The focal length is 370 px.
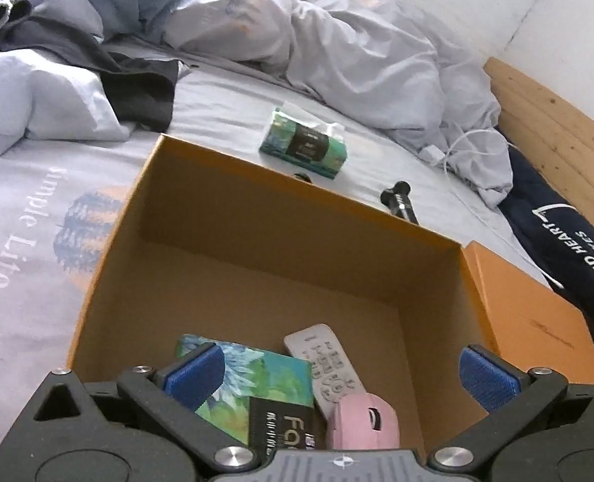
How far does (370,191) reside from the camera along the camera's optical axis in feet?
2.00

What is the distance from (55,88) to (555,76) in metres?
1.51

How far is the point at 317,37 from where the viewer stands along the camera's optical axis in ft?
2.75

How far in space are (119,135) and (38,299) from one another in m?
0.26

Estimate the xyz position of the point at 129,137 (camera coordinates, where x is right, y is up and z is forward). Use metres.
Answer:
(-0.224, 0.137, 0.443)

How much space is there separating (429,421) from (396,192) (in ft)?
1.27

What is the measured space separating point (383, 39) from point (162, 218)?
855 mm

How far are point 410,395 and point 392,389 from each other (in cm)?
2.1

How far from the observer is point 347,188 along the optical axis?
0.58 meters

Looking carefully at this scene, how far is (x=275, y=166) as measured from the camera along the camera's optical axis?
53.0 cm

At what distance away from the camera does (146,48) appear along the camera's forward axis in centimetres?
70.6

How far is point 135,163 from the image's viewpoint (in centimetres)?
40.8

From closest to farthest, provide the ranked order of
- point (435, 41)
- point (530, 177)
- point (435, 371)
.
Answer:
point (435, 371), point (530, 177), point (435, 41)

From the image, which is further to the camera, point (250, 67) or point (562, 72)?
point (562, 72)

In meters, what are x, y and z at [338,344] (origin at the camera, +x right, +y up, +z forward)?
(0.034, -0.087, 0.302)

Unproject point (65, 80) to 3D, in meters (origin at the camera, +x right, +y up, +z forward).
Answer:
(-0.294, 0.200, 0.363)

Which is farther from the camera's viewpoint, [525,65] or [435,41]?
[525,65]

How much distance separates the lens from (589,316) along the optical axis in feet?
1.74

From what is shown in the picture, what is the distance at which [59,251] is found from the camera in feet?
0.90

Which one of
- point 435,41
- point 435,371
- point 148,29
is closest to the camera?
point 435,371

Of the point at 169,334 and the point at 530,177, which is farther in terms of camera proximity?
the point at 530,177

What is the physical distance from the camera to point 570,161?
0.95 metres

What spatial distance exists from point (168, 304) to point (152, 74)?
1.256ft
